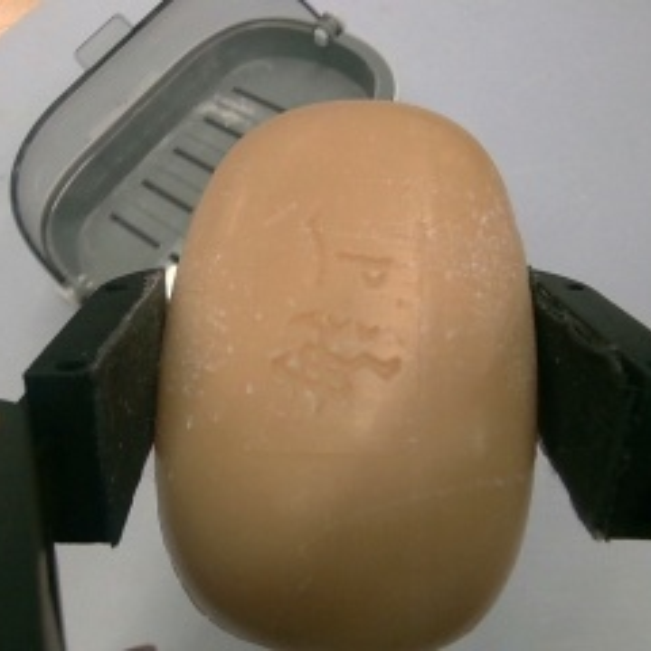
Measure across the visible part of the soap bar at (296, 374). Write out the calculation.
Actual size ≈ 5.5 cm
Edge pixels: (161, 374), (533, 374)
Size in pixels = 533 − 161 = 372 px
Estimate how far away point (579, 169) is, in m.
0.24
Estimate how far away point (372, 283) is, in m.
0.08
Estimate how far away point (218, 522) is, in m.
0.08
